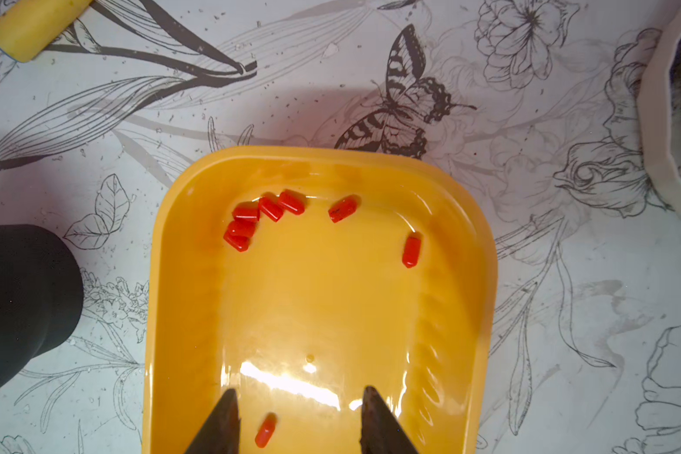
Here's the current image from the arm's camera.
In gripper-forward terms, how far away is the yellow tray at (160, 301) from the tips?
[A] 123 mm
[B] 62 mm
B

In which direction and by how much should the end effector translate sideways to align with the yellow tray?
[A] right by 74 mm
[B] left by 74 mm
B

